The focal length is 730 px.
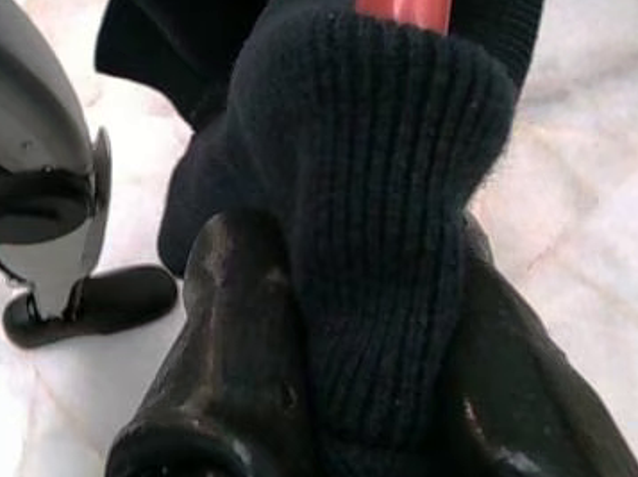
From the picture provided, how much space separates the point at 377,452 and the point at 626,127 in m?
0.991

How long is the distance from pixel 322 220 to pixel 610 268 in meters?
0.894

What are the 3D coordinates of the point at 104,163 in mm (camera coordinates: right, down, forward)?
(-150, -53, 492)

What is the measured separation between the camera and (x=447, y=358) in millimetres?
63

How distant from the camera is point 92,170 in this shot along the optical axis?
462 mm

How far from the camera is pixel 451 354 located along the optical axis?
0.063 m

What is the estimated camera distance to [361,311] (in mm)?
64

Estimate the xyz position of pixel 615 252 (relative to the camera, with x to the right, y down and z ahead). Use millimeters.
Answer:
(354, 16, 896)

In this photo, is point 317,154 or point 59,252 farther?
point 59,252

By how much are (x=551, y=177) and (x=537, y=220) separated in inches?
2.52

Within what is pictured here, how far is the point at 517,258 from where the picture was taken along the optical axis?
0.882 m

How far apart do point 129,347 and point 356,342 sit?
0.755 metres

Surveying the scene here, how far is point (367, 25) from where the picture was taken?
0.061 meters

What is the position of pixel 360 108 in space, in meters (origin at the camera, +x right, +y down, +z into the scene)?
(0.003, -0.011, 0.061)

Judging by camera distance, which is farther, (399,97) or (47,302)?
(47,302)

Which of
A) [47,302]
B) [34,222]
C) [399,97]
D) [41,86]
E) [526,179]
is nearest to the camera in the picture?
[399,97]

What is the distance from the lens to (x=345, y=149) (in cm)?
6.2

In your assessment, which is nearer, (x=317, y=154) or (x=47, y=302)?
(x=317, y=154)

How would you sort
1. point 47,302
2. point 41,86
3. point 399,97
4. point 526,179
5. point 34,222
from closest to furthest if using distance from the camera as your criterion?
point 399,97
point 41,86
point 34,222
point 47,302
point 526,179

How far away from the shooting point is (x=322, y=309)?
6.5 centimetres

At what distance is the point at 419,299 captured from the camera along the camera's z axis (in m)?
0.064
